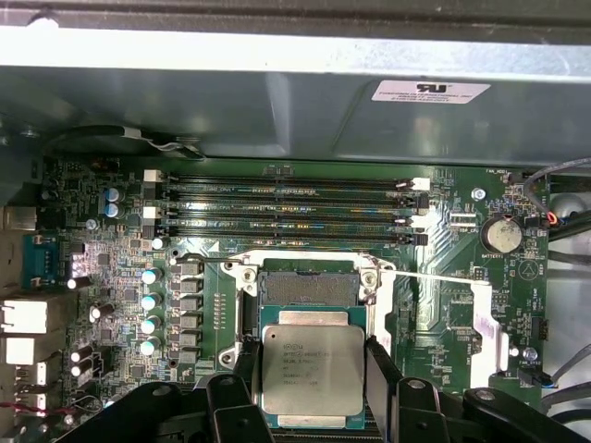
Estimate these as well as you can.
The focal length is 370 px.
Operator: How much distance separates the camera from the small flat square cpu at pixel (313, 371)? [centimeters]
Robot: 15.1cm
Operator: How far from the spot at (560, 400) is the small flat square cpu at pixel (313, 371)? [centimeters]
Robot: 14.8cm
Operator: I'm trying to figure out if the spot at (560, 400) or the spot at (67, 128) is closer to the camera. Which?
Robot: the spot at (67, 128)
